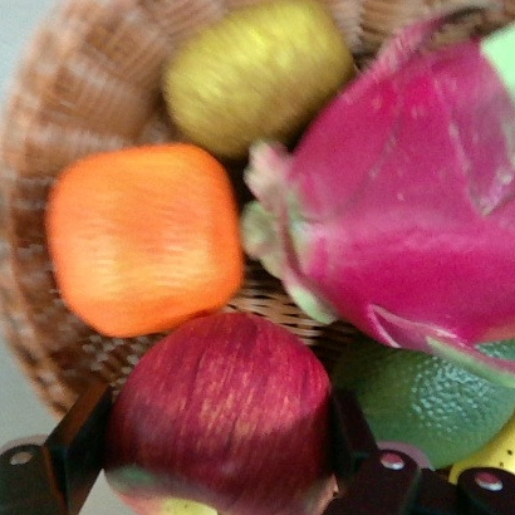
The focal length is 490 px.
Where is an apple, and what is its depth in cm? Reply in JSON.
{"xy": [217, 436], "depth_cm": 12.3}
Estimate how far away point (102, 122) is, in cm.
19.3
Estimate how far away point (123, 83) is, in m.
0.187
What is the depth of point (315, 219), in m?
0.147
